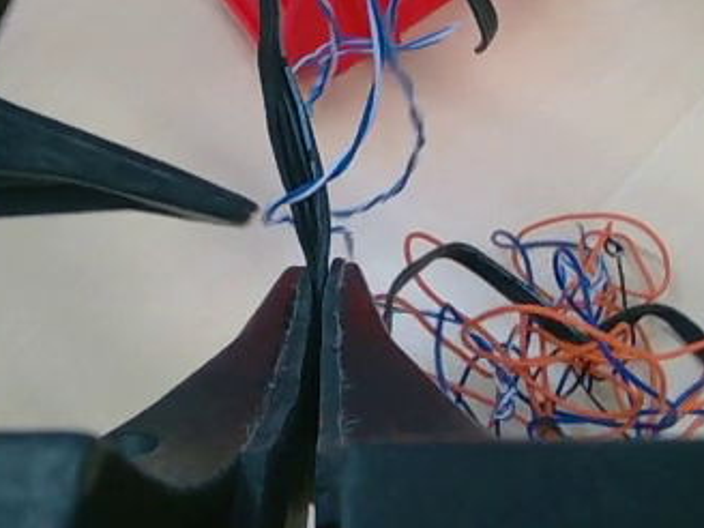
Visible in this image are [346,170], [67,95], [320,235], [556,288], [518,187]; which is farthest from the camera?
[67,95]

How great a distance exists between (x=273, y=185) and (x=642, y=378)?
18.5 cm

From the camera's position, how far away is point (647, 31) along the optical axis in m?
0.37

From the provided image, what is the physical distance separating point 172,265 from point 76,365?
61 millimetres

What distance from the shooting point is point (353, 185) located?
1.258 feet

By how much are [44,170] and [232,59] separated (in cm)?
30.4

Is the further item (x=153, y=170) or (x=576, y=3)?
(x=576, y=3)

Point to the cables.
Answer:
[629, 320]

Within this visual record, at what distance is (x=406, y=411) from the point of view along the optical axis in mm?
85

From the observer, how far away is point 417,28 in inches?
16.33

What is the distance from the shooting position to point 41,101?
47.9 cm

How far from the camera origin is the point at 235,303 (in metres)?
0.37

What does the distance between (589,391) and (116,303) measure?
8.39 inches

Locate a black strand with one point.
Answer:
(271, 20)

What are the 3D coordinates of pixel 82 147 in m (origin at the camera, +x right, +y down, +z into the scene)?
(-0.051, -0.022, 0.160)

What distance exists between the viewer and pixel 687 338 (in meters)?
0.30

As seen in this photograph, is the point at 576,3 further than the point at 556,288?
Yes

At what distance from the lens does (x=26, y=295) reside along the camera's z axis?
41.3cm

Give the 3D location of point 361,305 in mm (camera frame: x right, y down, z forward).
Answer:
(1, 6, 121)
